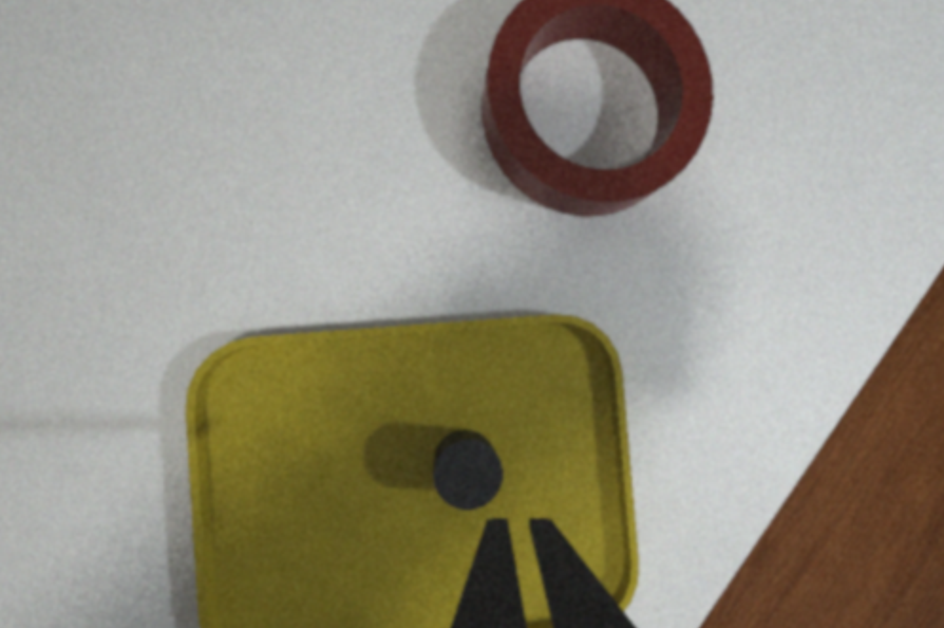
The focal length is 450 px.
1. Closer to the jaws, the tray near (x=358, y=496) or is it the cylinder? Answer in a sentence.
It would be the cylinder.
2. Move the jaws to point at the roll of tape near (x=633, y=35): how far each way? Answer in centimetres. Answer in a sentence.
Correction is 7 cm to the right and 18 cm up.
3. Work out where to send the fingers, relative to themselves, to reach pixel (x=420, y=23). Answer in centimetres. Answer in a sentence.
You'd move 4 cm to the left, 19 cm up and 12 cm forward.
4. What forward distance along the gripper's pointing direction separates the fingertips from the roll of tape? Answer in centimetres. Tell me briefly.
11 cm or so.
